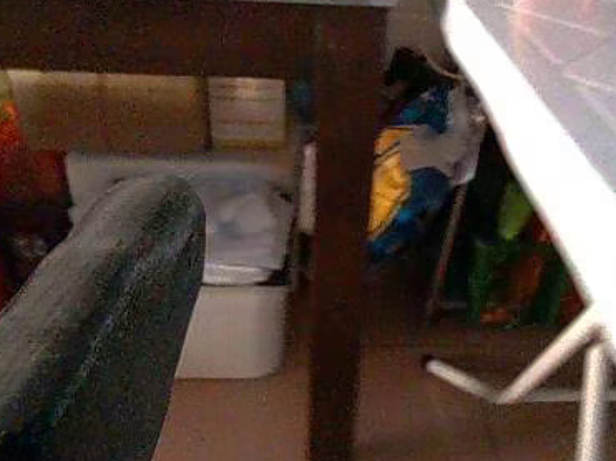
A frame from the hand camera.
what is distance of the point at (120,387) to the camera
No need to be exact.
~0.07 metres
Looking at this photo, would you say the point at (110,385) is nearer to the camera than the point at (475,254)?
yes
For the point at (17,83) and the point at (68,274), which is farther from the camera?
the point at (17,83)
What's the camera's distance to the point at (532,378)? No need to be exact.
~0.82 metres
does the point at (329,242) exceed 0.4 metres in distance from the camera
yes
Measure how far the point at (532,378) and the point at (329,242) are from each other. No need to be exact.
~0.32 metres
